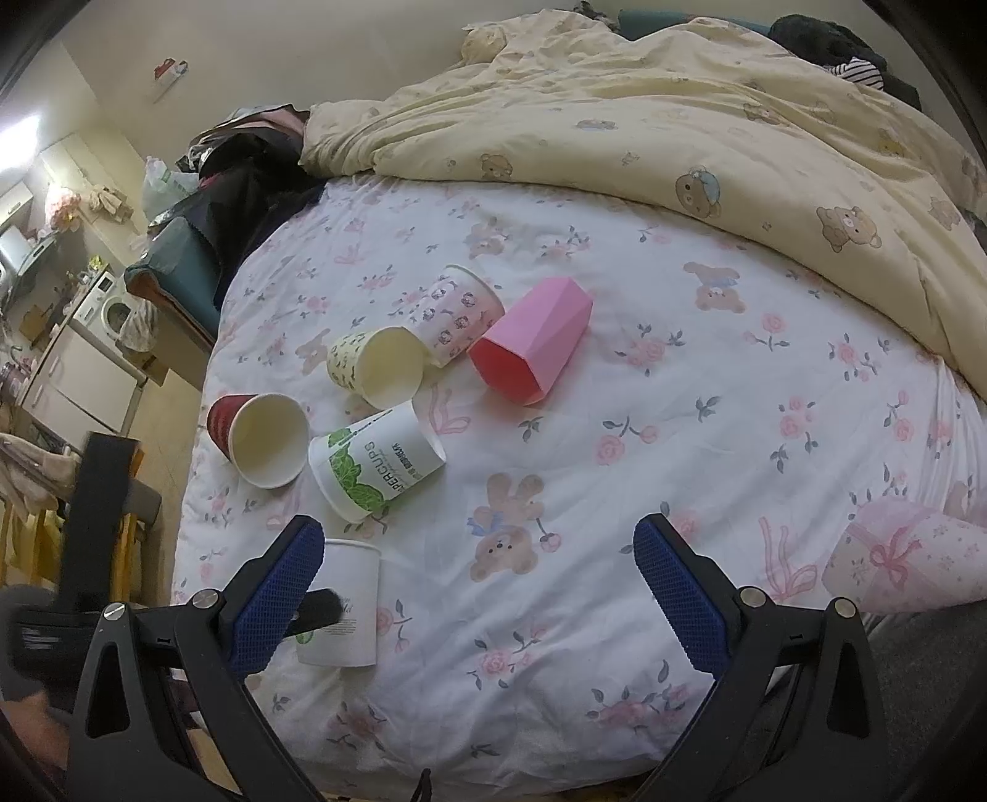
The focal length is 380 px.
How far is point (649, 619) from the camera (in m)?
0.171
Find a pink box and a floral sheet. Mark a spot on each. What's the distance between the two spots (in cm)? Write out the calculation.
Pink box: pixel (525, 349), depth ≈ 24.6 cm
Floral sheet: pixel (728, 393), depth ≈ 22.3 cm
Difference across the image ≈ 14.6 cm
Depth difference = 24.6 - 22.3 = 2.3 cm
Distance = √(difference across the image² + depth difference²) = √(14.6² + 2.3²) = 14.8 cm
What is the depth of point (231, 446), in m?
0.266
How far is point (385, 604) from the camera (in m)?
0.235
